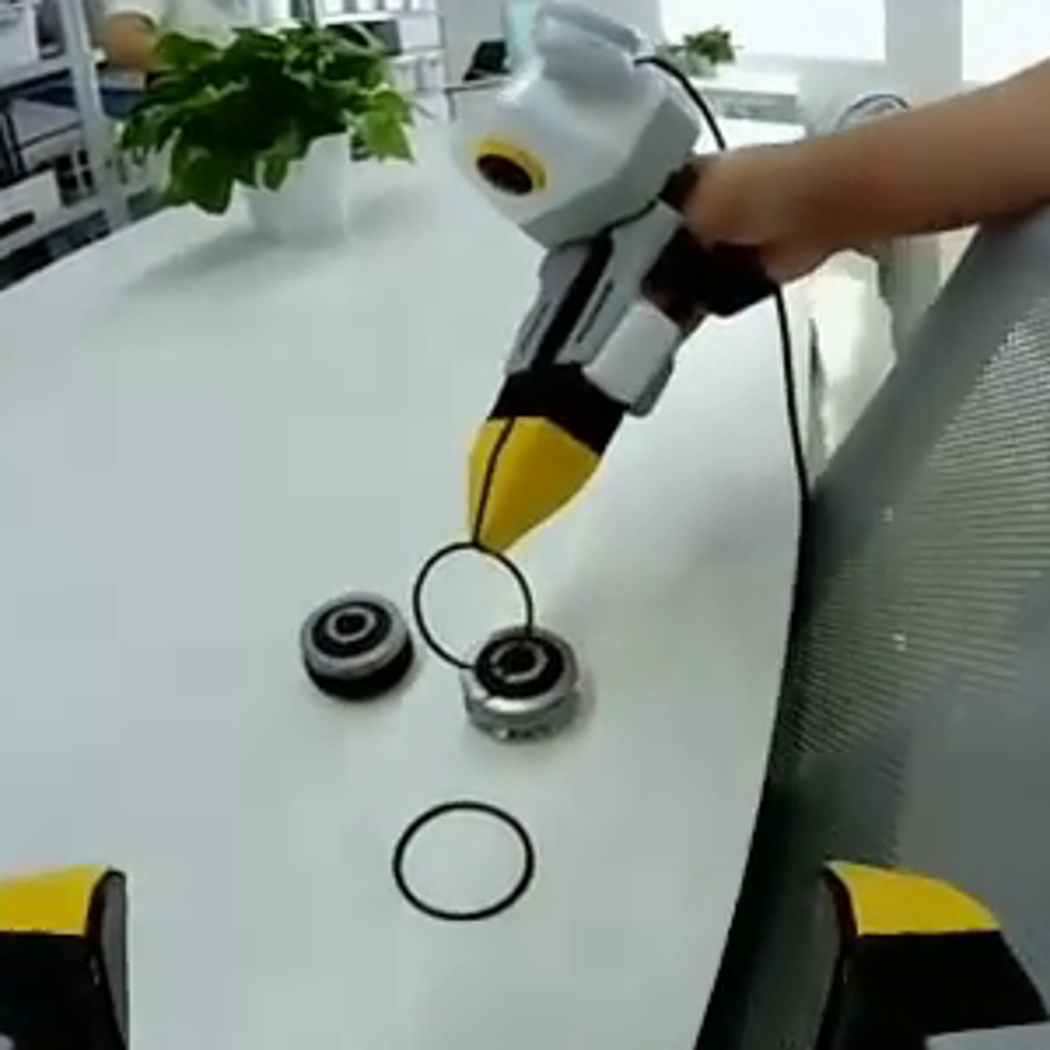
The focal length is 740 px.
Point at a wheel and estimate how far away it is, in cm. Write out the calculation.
Pixel: (358, 645)
Edges: (302, 647), (414, 647)
Size in the image = 414 − 302 = 112 px
True size ≈ 4.3 cm
Distance = focal length × true size ÷ size in the image = 740 × 4.3 ÷ 112 = 28.4 cm
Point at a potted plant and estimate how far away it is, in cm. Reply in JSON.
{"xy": [260, 106], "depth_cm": 71.3}
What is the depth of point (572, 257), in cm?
28.1
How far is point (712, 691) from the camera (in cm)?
26.5
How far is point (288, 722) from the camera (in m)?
0.268
